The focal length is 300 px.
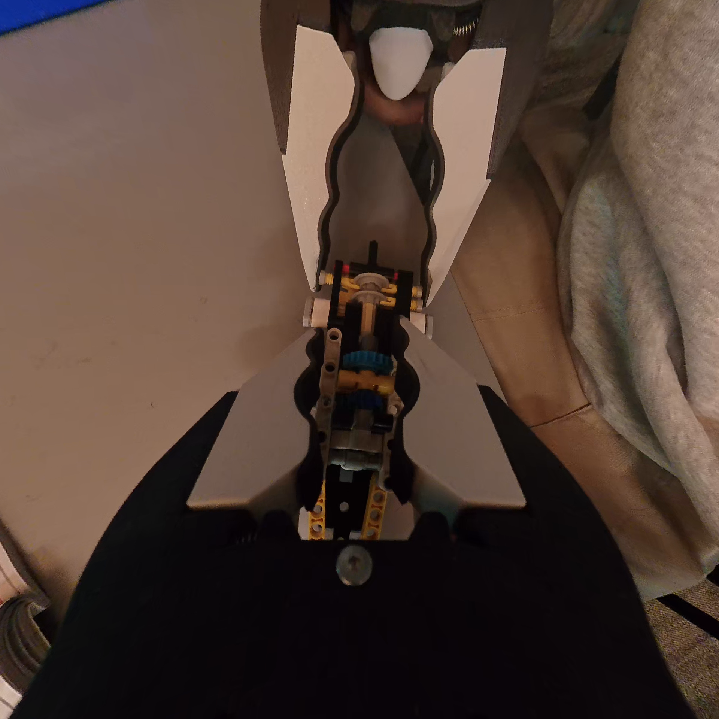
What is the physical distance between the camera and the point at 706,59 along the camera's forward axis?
0.105 m

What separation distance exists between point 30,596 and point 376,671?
216 millimetres

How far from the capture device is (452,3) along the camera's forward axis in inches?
3.96

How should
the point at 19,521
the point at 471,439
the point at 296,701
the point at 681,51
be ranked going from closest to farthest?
the point at 296,701, the point at 471,439, the point at 681,51, the point at 19,521

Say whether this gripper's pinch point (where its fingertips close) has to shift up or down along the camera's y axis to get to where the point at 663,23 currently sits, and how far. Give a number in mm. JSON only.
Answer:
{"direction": "up", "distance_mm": 110}

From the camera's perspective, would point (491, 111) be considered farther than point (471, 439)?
Yes

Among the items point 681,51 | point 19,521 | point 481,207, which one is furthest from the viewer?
point 481,207

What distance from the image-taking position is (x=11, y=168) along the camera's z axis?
0.173 meters

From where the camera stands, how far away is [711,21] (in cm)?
10.1

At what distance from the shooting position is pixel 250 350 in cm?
17.8

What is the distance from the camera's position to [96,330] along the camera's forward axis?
0.171 meters

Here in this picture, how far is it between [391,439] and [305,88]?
14.3 centimetres

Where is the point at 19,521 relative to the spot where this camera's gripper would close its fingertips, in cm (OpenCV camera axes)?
(-18.0, 10.0, 0.7)

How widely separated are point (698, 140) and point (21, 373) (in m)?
0.328

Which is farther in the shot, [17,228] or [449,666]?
[17,228]

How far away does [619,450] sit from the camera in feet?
0.711

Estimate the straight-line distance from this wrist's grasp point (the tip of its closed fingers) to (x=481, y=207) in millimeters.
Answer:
193

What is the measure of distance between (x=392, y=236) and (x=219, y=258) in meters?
0.107

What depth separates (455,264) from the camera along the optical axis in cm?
25.0

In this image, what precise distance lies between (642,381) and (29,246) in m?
0.338

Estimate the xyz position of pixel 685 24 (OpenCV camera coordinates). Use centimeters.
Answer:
(11.5, -11.8, 10.7)

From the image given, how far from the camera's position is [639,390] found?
155mm

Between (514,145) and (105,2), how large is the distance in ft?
1.025

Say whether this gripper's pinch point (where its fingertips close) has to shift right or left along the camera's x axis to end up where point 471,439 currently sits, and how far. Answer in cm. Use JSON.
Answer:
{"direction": "right", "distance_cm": 2.9}

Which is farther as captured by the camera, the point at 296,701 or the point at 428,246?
the point at 428,246

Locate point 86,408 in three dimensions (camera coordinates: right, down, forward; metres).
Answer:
(-0.151, 0.027, 0.167)

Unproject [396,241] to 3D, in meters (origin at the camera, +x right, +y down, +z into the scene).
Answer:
(0.023, -0.075, 0.191)
